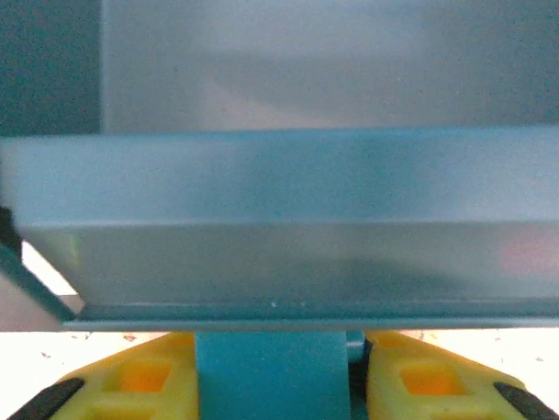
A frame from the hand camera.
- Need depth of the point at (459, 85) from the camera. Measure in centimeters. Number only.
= 9.6
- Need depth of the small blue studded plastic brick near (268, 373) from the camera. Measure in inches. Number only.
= 2.6
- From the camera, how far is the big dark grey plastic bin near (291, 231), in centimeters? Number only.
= 4.0
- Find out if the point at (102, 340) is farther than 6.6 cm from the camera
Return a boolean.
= True
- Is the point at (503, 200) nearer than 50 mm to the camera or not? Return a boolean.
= True
